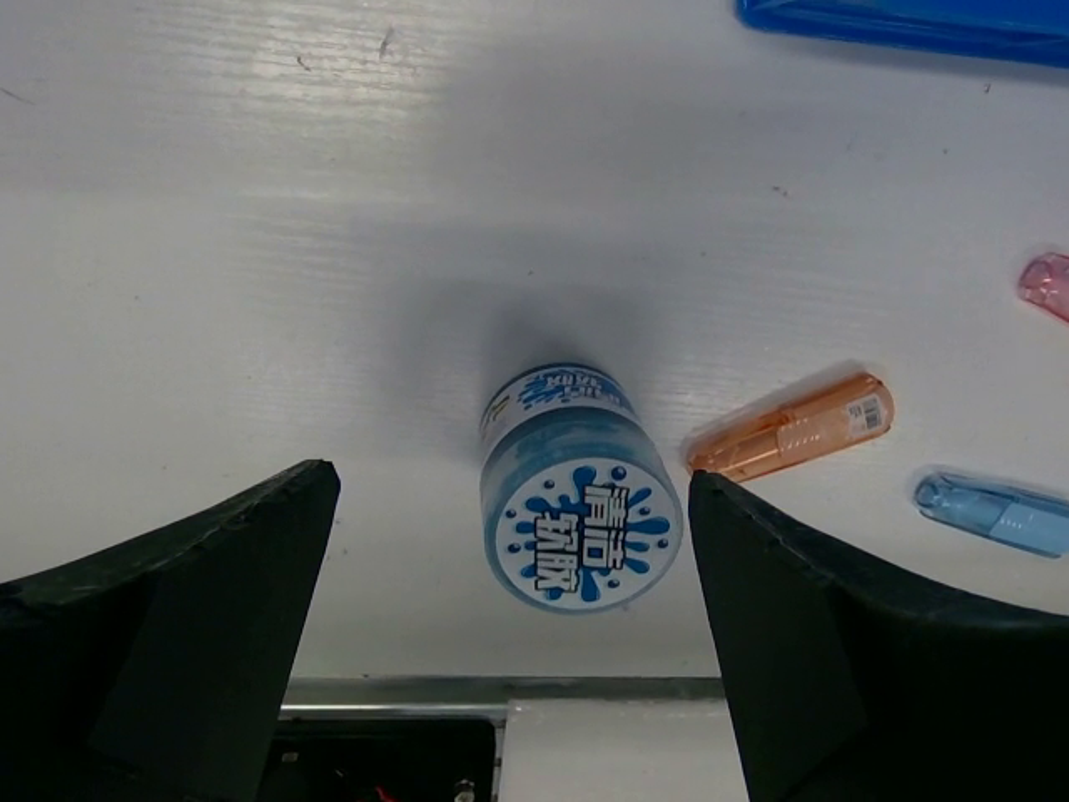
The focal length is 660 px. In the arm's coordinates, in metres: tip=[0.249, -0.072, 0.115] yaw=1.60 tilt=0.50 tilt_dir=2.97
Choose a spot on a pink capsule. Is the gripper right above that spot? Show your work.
Pink capsule: at (1044, 279)
Spot straight below the gripper: (489, 340)
Offset right in the image ≈ 0.213 m
Offset up in the image ≈ 0.024 m
Image right, in the arm's axes = (cos(yaw), sin(yaw)) = (cos(1.60), sin(1.60)) = (-0.029, 1.000)
Image up, in the arm's axes = (-sin(yaw), cos(yaw)) = (-1.000, -0.029)
Move = offset right * image right + offset up * image up = 0.213 * (-0.029, 1.000) + 0.024 * (-1.000, -0.029) = (-0.030, 0.212) m
Goal = tip + move = (0.249, -0.072) + (-0.030, 0.212) = (0.219, 0.140) m
Length of the move = sqrt((-0.030)^2 + 0.212^2) = 0.214 m
Lined up (within 0.02 m)? 0.214 >= 0.02, so no
